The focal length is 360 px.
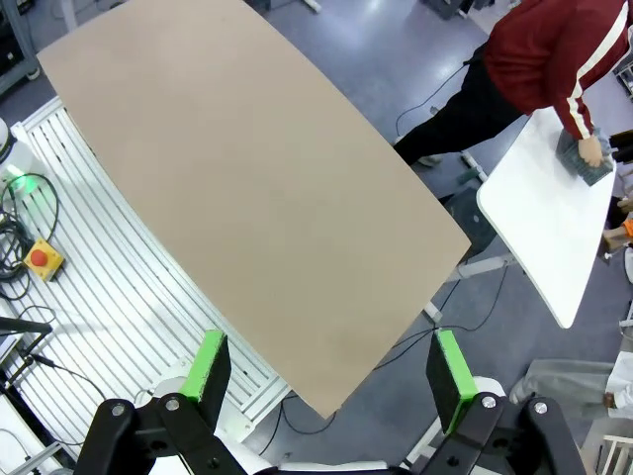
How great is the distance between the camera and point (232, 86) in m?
0.80

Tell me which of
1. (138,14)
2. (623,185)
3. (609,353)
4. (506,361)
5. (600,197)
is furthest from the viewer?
(623,185)

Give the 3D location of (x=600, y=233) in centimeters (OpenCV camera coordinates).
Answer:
(117.4, -5.2, 116.0)

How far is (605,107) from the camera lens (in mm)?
2876

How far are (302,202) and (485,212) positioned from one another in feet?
1.83

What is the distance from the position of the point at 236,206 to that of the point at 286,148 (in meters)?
0.18

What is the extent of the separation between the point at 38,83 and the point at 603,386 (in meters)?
3.44

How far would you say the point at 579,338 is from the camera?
218.5cm

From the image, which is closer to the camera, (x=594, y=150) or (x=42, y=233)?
(x=42, y=233)

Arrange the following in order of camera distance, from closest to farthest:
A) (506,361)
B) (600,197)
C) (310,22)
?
(600,197)
(506,361)
(310,22)

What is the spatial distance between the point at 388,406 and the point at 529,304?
47.47 inches

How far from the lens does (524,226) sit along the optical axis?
1000 mm

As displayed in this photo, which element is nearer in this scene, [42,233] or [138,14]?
[42,233]

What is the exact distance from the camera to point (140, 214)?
67.5cm

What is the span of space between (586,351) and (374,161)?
2602mm

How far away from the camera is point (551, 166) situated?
1123 mm

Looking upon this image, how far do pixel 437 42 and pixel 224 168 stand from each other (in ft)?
8.25

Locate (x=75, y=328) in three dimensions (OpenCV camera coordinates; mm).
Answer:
(-573, 195, 699)

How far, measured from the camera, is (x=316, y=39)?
2060 mm

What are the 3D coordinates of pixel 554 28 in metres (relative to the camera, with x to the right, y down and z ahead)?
(0.699, -0.643, 0.750)

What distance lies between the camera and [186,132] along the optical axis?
2.436ft

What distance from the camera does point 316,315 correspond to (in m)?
0.74

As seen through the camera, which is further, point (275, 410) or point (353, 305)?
point (275, 410)
